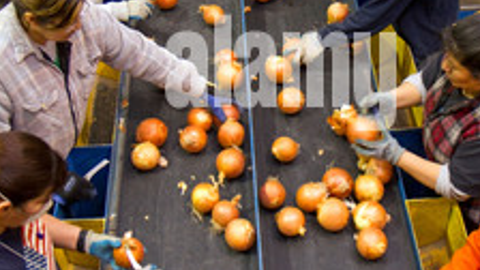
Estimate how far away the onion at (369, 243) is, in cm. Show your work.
Edge pixels: (372, 225), (372, 261)
Physical size: about 14.3 cm
Size in pixels = 261 - 225 = 36 px
Focal length: about 650 px
Depth = focal length * physical size / size in pixels = 650 * 14.3 / 36 = 258.2 cm
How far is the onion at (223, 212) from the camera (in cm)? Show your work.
Edge pixels: (211, 223), (239, 197)
Physical size: about 15.7 cm
Size in pixels = sqrt((239 - 211)^2 + (223 - 197)^2) = 38 px
Depth = focal length * physical size / size in pixels = 650 * 15.7 / 38 = 268.6 cm
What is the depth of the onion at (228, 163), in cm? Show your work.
Edge pixels: (230, 147), (230, 180)
Physical size: about 14.4 cm
Size in pixels = 180 - 147 = 33 px
Depth = focal length * physical size / size in pixels = 650 * 14.4 / 33 = 283.6 cm
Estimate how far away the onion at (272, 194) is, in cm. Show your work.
Edge pixels: (272, 177), (272, 211)
Physical size: about 14.4 cm
Size in pixels = 211 - 177 = 34 px
Depth = focal length * physical size / size in pixels = 650 * 14.4 / 34 = 275.3 cm
